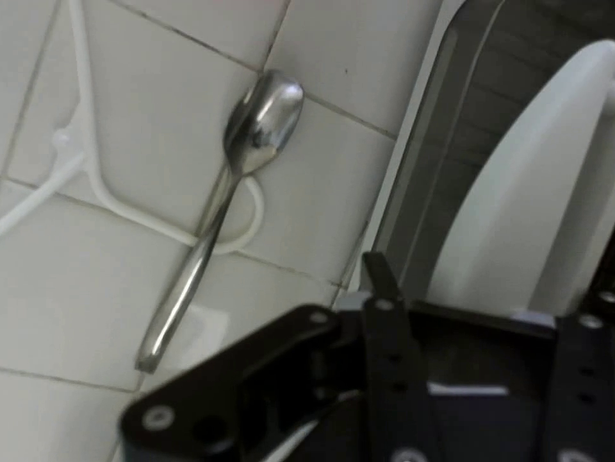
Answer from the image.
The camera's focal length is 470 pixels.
In this picture, how far from the camera is point (370, 115)? 32.0 cm
Tell me: point (127, 142) or point (386, 54), which is nearer the camera? point (127, 142)
Which is closer: point (450, 189), point (357, 262)? point (450, 189)
Determine the distance from point (450, 189) to point (386, 54). 10.5 cm
What distance separates point (610, 423) from the camera? 7.8 cm
At what distance from the camera does point (319, 160) appear? 31.6 cm
distance from point (319, 160) to point (370, 115)? 4.7 cm
